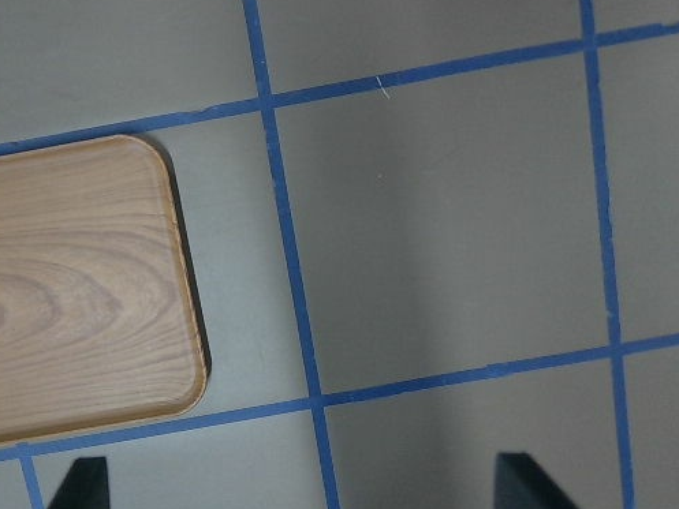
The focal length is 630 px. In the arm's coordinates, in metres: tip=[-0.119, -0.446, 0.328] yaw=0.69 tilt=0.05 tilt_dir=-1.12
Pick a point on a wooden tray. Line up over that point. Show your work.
Wooden tray: at (3, 299)
Going straight down, the gripper lands at: (269, 253)
Gap right in the image ≈ -0.208 m
Gap up in the image ≈ -0.034 m
Image right, in the arm's axes = (cos(yaw), sin(yaw)) = (cos(0.69), sin(0.69)) = (0.771, 0.637)
Image up, in the arm's axes = (-sin(yaw), cos(yaw)) = (-0.637, 0.771)
Move = gap right * image right + gap up * image up = -0.208 * (0.771, 0.637) + (-0.034) * (-0.637, 0.771) = (-0.139, -0.159) m
Goal = tip + move = (-0.119, -0.446) + (-0.139, -0.159) = (-0.258, -0.605) m
Length of the move = sqrt((-0.139)^2 + (-0.159)^2) = 0.211 m
Lined up before the move (within 0.02 m)? 0.211 >= 0.02, so no
